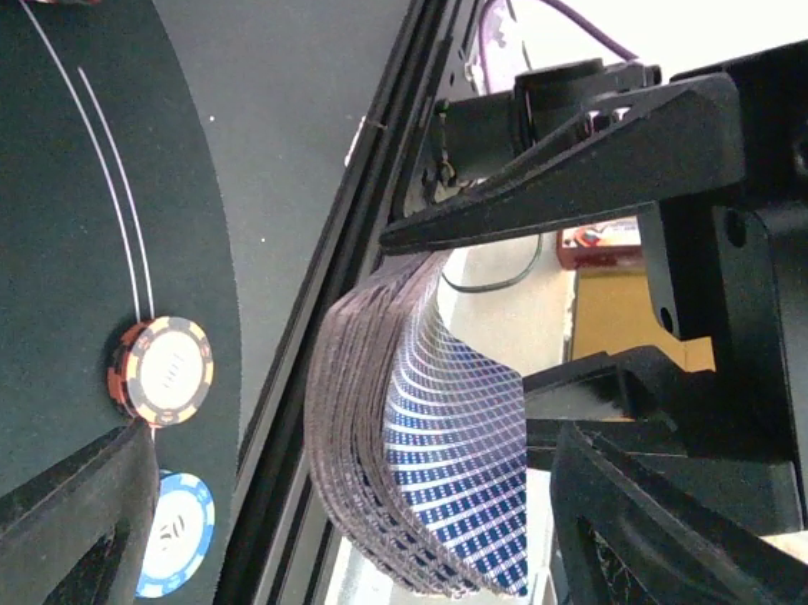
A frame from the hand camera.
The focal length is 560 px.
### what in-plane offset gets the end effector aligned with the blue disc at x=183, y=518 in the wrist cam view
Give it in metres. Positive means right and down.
-0.061, +0.095

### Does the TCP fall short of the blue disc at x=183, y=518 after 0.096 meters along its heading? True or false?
False

